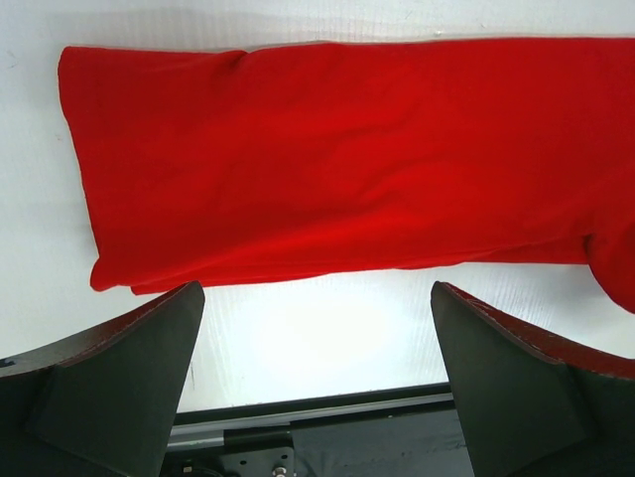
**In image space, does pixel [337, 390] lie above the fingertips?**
No

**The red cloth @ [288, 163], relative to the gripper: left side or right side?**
Left

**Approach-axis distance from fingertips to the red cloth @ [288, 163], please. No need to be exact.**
Roughly 12 cm

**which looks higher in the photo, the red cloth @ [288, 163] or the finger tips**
The red cloth @ [288, 163]

